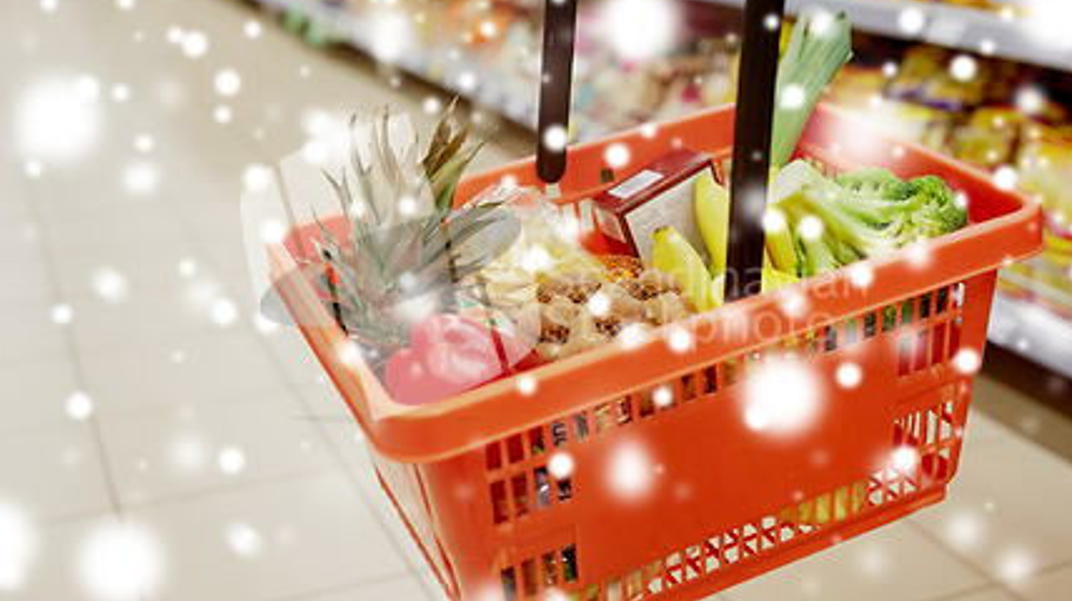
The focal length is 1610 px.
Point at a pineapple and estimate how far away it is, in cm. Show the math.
Position in the image: (399, 236)
Edges: (364, 354), (452, 103)
Size in the image = √((452 - 364)² + (354 - 103)²) = 266 px
Real size ≈ 17.0 cm
Distance = focal length · real size / size in the image = 1610 · 17.0 / 266 = 102.9 cm
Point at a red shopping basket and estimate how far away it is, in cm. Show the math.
Position in the image: (690, 409)
Edges: (412, 529), (1035, 251)
Size in the image = √((1035 - 412)² + (529 - 251)²) = 682 px
Real size ≈ 44.5 cm
Distance = focal length · real size / size in the image = 1610 · 44.5 / 682 = 105.1 cm
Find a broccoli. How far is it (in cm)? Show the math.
Position in the image: (855, 216)
Edges: (770, 224), (965, 209)
Size in the image = √((965 - 770)² + (224 - 209)²) = 196 px
Real size ≈ 14.4 cm
Distance = focal length · real size / size in the image = 1610 · 14.4 / 196 = 118.3 cm
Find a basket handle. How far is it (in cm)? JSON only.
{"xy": [747, 66], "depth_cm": 96.0}
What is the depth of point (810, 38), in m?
1.23
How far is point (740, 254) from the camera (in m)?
1.00
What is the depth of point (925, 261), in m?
1.05
